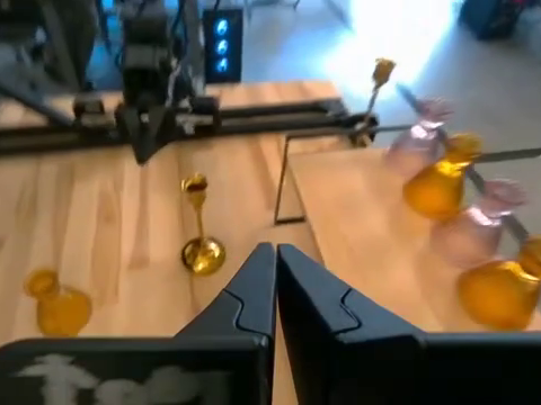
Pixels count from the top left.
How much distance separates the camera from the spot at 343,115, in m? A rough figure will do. 0.79 m
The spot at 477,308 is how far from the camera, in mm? 364 mm
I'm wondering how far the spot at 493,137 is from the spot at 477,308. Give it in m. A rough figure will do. 2.20 m
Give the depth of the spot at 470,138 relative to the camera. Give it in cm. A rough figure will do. 41 cm
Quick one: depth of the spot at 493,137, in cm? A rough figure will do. 221 cm
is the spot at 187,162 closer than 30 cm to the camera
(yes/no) no
